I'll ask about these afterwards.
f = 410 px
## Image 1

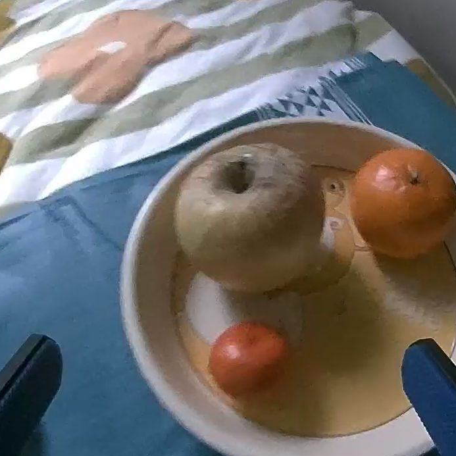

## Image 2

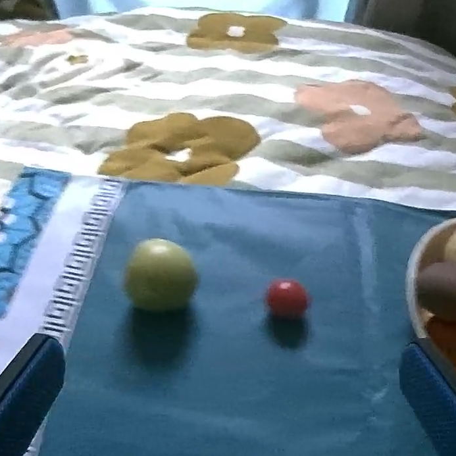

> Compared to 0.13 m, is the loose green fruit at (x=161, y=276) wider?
No.
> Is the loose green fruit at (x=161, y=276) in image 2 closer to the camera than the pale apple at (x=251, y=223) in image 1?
No.
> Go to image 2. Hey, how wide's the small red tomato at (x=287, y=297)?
Approximately 0.033 m.
